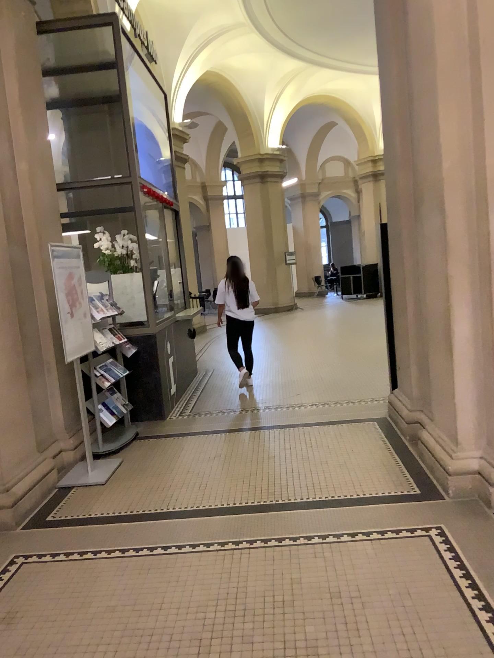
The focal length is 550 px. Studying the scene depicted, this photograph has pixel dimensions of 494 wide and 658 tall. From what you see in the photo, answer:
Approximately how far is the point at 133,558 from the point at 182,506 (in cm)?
63

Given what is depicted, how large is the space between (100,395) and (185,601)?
245 cm

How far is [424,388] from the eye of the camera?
4.17 meters

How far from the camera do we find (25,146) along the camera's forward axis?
4359 mm

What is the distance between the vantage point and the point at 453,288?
10.7 ft

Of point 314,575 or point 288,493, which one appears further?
point 288,493

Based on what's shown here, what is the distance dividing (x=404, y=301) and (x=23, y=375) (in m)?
3.04

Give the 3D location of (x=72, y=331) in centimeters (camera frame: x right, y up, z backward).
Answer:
(-133, -3, -414)

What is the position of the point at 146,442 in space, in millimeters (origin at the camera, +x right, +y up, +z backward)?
(-912, -1037, -4926)

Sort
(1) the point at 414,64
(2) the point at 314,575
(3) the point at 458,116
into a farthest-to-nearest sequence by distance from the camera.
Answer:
(1) the point at 414,64 > (3) the point at 458,116 > (2) the point at 314,575

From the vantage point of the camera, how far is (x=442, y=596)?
2.41 meters

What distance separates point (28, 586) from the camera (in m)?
2.80

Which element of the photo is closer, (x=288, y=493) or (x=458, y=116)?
(x=458, y=116)

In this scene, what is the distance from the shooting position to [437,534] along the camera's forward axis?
115 inches

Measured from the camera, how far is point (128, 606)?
2.54 metres

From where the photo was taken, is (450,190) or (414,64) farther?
(414,64)

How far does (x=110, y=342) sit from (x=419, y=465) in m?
2.75

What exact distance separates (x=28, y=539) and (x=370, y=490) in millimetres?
2126

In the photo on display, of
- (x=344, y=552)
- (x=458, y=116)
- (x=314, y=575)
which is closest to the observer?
(x=314, y=575)

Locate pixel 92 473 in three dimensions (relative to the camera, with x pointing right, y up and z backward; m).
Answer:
(-1.21, -1.14, -4.27)

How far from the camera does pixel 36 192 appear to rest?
438 cm

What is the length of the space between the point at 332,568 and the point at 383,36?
4.03 meters

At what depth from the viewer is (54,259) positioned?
4.09m
